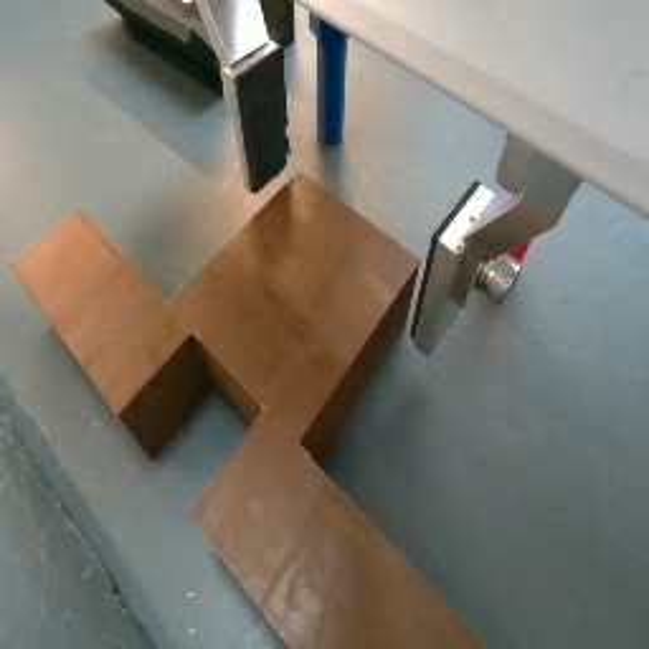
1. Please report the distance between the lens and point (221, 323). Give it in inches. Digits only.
5.3
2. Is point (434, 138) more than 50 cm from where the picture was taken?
No
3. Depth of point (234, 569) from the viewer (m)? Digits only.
0.101
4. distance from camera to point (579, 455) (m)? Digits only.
0.144
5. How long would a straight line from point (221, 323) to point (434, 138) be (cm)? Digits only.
15.7
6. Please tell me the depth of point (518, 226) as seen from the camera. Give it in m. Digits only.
0.098
